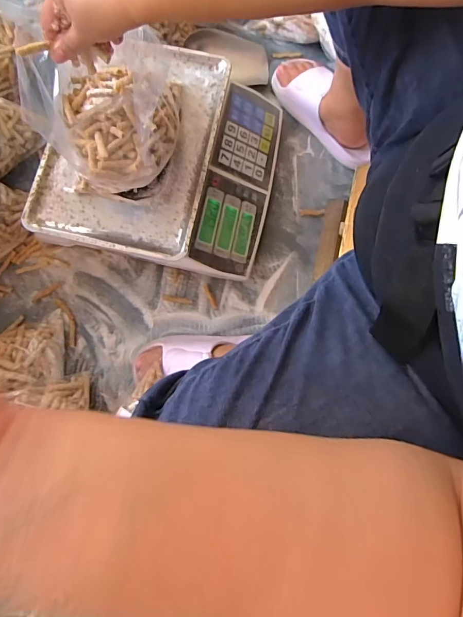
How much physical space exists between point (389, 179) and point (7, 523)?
33.2 cm

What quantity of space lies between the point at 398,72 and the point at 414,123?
0.053 metres

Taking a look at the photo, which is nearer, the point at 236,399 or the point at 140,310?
the point at 236,399

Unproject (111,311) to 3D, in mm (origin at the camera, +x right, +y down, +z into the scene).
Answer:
(-198, -5, 664)

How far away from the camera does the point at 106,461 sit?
0.161 m

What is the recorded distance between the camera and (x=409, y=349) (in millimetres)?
299

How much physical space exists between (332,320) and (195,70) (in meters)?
0.461

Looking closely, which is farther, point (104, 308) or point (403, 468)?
point (104, 308)

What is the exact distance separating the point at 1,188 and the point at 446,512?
2.217 feet

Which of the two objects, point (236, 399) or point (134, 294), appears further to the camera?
point (134, 294)

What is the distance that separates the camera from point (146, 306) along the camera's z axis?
2.188ft

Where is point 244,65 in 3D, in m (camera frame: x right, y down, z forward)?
(0.024, -0.446, 0.657)

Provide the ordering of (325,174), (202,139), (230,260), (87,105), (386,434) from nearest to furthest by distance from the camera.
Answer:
(386,434)
(87,105)
(202,139)
(230,260)
(325,174)

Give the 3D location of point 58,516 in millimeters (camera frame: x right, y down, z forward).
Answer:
(-58, 65, 146)

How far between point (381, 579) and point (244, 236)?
1.656ft

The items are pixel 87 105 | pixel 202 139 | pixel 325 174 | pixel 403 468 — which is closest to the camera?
pixel 403 468

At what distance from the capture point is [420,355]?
29.7 centimetres

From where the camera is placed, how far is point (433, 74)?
0.343m

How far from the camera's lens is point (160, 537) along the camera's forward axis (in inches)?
6.41

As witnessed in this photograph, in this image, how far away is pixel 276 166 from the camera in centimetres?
68.2

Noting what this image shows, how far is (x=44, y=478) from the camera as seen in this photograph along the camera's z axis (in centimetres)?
14.9

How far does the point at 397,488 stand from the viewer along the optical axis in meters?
0.206

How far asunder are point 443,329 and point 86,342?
21.66 inches
